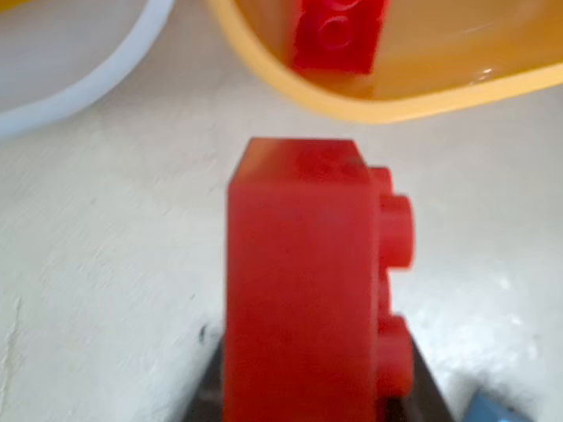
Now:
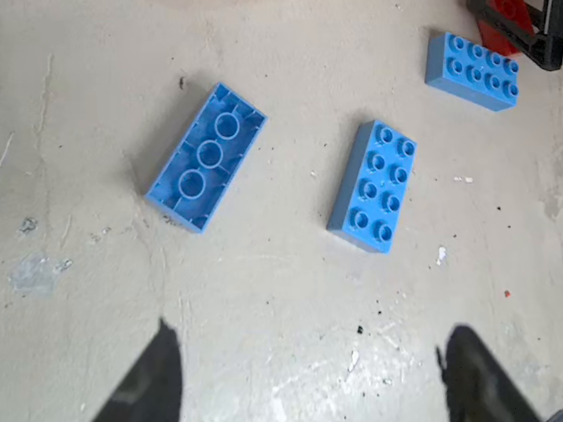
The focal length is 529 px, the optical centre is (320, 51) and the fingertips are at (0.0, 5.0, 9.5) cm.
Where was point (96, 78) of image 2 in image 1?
[79, 334]
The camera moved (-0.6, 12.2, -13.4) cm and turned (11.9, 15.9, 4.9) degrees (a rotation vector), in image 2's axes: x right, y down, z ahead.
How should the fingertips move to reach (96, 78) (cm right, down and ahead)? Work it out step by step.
Match in image 1: (79, 334)
Lens distortion: small
Corrected for the turn = (79, 334) rotated by (-11.9, -15.9, -4.9) degrees = (-156, 618)
Shift in y = 618 - 78 = 540 px
Pixels from centre = 618 - 51 = 567 px
Depth = (focal length * move down - pixels from centre * move ahead) / shift = (529 * 12.2 - 567 * (-13.4)) / 540 = (6453.8 - (-7597.8)) / 540 = 14051.6 / 540 = 26.0 cm
Right of the camera = (x - centre x) * depth / focal length = (96 - 320) * 26.0 / 529 = -11.0 cm
Down from the camera = (y - centre y) * depth / focal length = (78 - 51) * 26.0 / 529 = 1.3 cm
From the fingertips = (right, down, depth) - fingertips = (-11.0, 1.3, 26.0) - (0.0, 5.0, 9.5) = (-11.0, -3.7, 16.5) cm
Would the fingertips close on that exact spot? no
